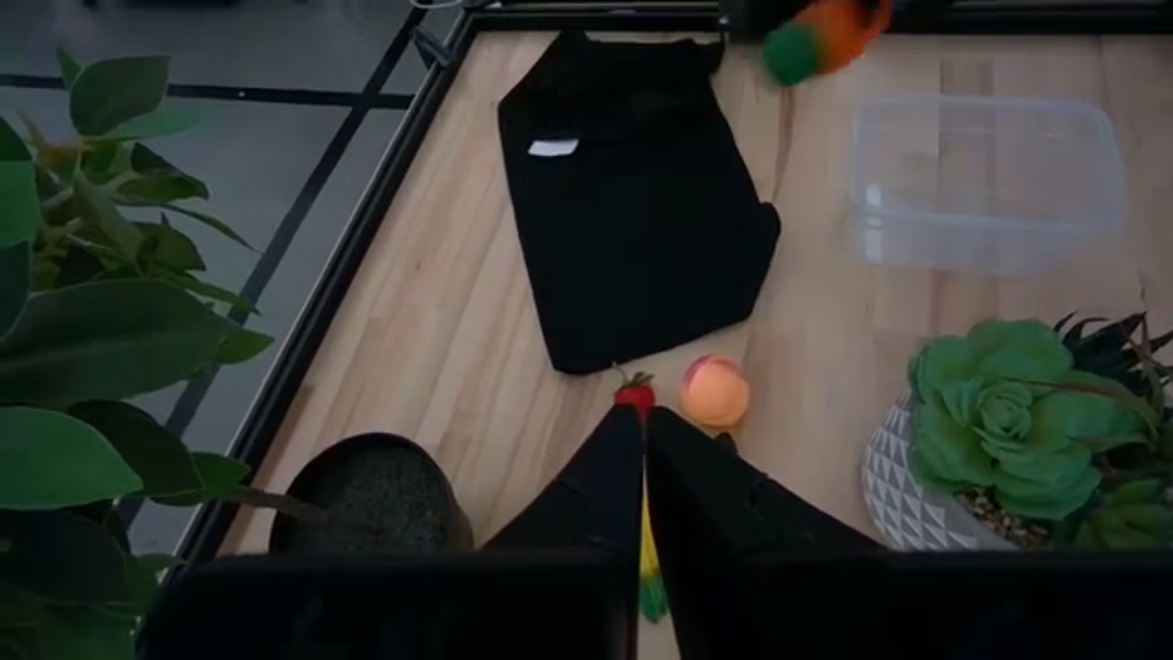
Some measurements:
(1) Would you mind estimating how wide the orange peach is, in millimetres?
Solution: 49 mm
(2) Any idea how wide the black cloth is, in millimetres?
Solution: 222 mm
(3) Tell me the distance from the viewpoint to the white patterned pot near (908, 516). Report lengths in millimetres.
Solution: 330 mm
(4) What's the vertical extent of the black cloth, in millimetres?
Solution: 34 mm
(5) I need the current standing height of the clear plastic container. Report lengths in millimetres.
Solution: 84 mm
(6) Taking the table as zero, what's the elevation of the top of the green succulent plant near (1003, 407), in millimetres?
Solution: 163 mm
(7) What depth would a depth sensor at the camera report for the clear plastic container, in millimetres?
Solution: 510 mm
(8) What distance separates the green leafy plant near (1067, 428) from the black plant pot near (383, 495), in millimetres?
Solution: 380 mm
